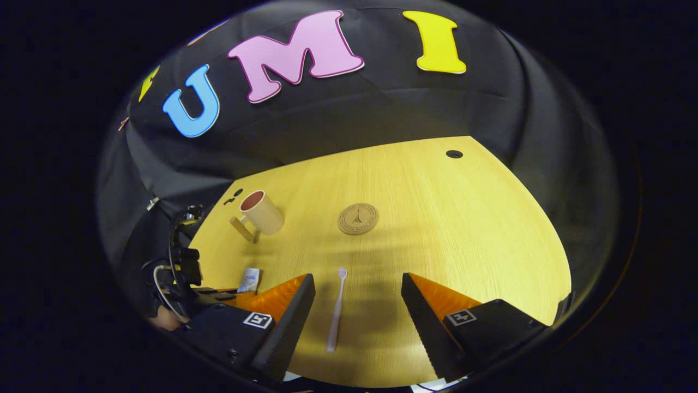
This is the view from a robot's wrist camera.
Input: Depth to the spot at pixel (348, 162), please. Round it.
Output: 59 centimeters
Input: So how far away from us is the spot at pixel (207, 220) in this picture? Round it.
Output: 57 centimeters
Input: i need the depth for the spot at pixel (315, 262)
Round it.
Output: 32 centimeters
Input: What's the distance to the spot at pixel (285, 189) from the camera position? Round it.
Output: 56 centimeters
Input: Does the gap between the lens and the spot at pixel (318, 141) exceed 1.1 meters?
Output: no
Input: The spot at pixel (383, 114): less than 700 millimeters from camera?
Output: yes
